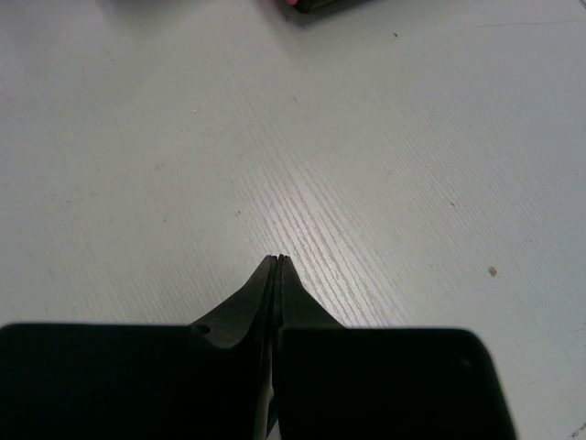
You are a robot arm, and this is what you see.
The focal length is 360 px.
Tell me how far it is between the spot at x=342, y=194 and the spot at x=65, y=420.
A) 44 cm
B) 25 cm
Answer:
B
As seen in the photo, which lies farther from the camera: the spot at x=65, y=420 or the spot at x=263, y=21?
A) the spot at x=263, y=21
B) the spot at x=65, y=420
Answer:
A
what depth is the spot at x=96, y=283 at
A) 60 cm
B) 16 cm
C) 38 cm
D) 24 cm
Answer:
D
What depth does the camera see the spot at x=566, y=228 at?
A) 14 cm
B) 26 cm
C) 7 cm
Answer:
B
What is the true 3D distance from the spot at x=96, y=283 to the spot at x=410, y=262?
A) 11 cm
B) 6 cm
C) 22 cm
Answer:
C
